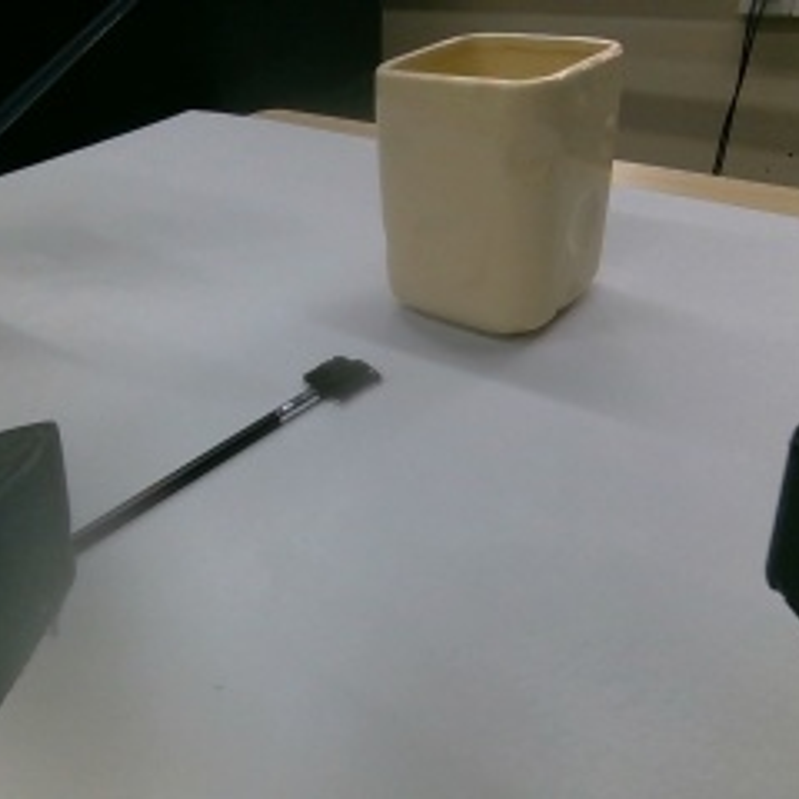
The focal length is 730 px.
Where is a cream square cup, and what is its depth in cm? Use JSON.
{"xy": [497, 101], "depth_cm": 25.9}
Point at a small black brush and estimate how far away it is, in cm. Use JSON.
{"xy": [341, 374], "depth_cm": 30.9}
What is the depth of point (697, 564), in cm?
21.3
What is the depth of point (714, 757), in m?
0.168
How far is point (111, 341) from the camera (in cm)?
35.3
